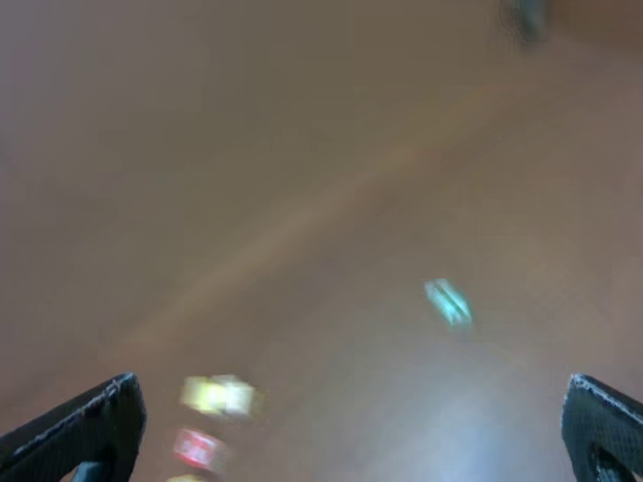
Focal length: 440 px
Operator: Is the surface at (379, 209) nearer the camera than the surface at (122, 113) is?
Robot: No
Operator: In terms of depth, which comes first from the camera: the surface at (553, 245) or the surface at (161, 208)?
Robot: The surface at (553, 245)
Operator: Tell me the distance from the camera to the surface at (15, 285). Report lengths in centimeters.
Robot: 56.6 centimeters
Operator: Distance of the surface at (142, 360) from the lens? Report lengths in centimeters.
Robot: 61.9 centimeters
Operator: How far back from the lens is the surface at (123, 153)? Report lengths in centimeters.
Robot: 53.0 centimeters
